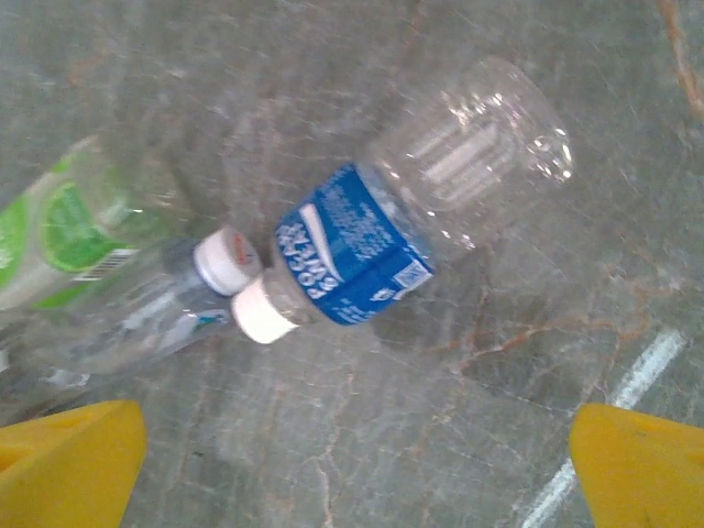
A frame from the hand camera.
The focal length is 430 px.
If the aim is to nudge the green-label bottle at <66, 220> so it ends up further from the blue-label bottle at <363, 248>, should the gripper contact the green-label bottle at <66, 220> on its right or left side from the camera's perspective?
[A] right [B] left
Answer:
[A]
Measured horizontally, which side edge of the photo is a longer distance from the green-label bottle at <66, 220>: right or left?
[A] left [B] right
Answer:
[B]
